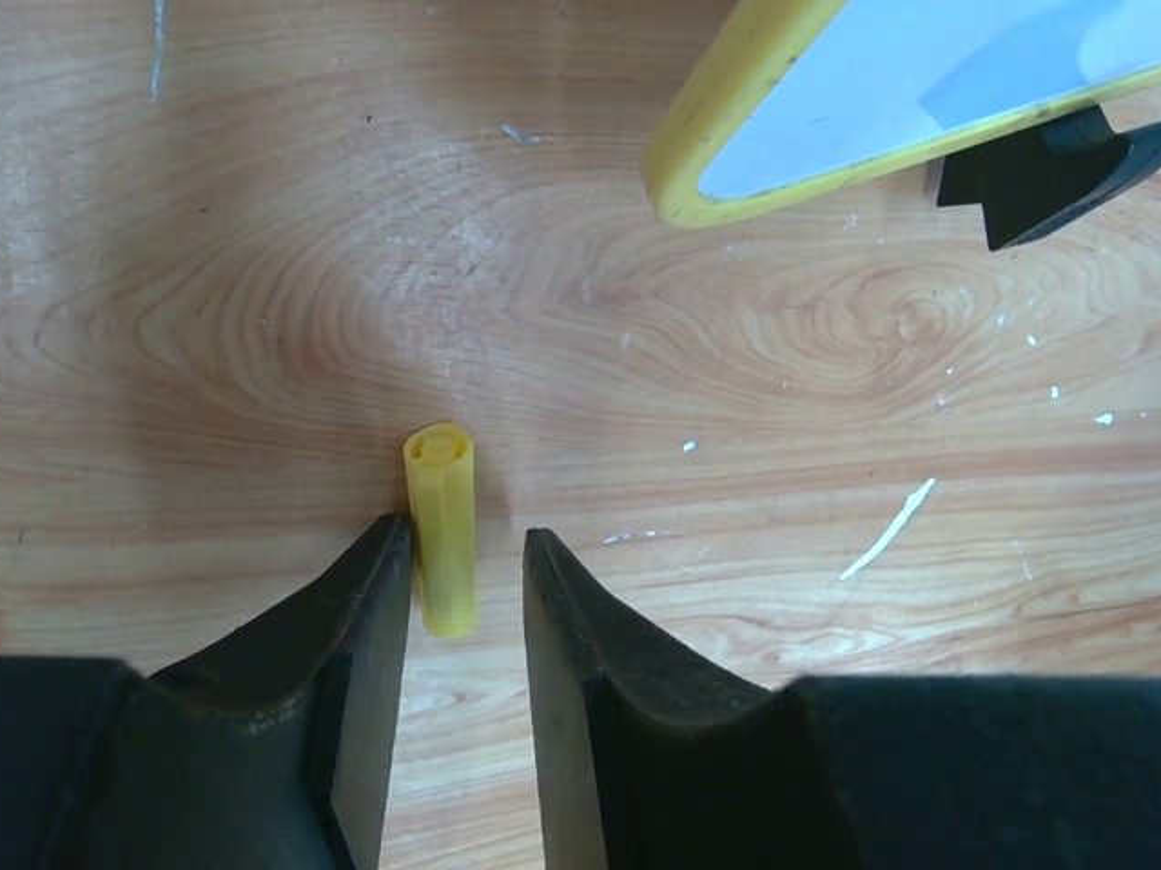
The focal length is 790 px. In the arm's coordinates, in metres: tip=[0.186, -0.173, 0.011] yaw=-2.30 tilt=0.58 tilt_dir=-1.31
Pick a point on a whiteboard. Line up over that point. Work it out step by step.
Whiteboard: pixel (913, 67)
Spot straight below the gripper: (462, 540)
Offset right in the image ~ 0.034 m
Offset up in the image ~ 0.081 m
Image right, in the arm's axes = (cos(yaw), sin(yaw)) = (cos(-2.30), sin(-2.30)) = (-0.666, -0.746)
Image up, in the arm's axes = (-sin(yaw), cos(yaw)) = (0.746, -0.666)
Move = offset right * image right + offset up * image up = 0.034 * (-0.666, -0.746) + 0.081 * (0.746, -0.666) = (0.038, -0.079) m
Goal = tip + move = (0.186, -0.173) + (0.038, -0.079) = (0.224, -0.252) m
Distance to move = sqrt(0.038**2 + (-0.079)**2) = 0.088 m
Lined up before moving (within 0.02 m)? 0.088 >= 0.02, so no
